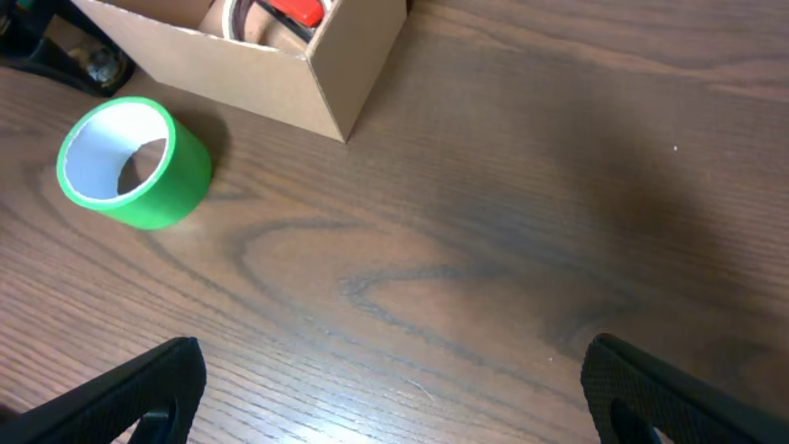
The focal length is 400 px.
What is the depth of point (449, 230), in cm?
28.8
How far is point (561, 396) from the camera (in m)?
0.247
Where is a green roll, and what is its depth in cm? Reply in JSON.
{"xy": [130, 122], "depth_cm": 30.8}
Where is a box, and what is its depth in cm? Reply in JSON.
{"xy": [305, 90], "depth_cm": 26.0}
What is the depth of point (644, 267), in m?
0.266
